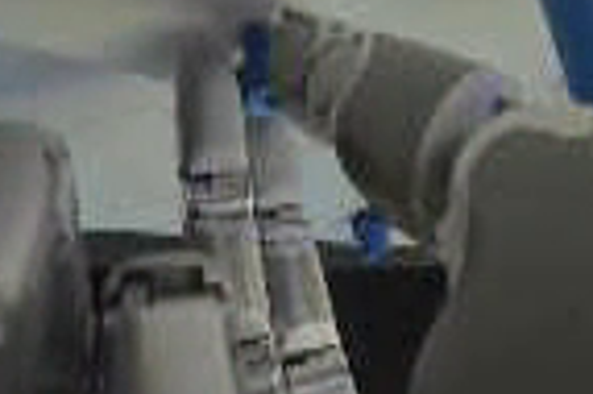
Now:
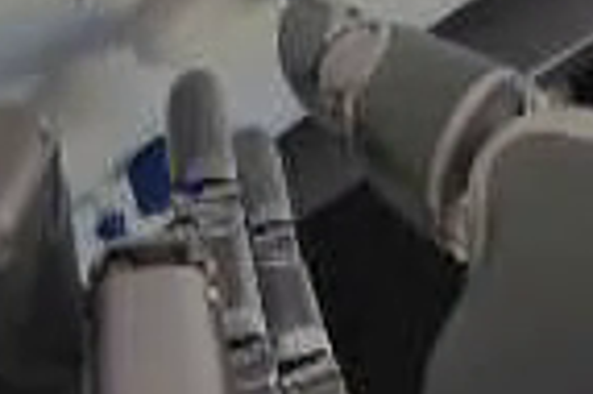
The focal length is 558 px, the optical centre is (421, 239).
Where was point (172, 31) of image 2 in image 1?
out of view
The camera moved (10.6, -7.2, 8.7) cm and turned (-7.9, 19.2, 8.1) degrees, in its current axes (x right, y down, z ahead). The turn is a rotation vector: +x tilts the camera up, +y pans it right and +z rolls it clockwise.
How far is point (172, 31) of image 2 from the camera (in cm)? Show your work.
In image 1: out of view, so can't triangulate
Depth ≈ 12.9 cm
